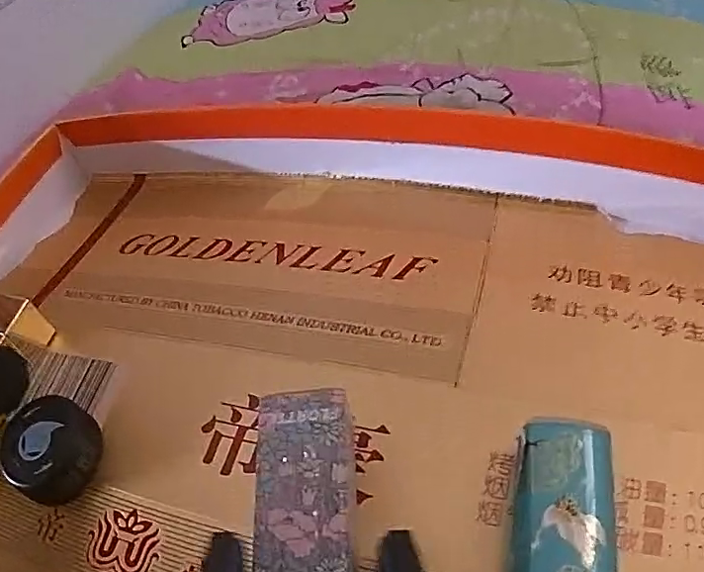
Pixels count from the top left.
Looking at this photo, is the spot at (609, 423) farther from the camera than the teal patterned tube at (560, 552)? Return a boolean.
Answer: True
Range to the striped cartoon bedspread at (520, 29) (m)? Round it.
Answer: Close to 0.32 m.
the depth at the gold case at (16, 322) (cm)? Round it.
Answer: Somewhere near 17 cm.
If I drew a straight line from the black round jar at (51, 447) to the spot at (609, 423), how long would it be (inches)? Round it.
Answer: About 6 in apart.
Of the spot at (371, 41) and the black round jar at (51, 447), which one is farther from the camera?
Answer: The spot at (371, 41) is further away.
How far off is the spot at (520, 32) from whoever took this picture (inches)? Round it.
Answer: Maybe 13 in.
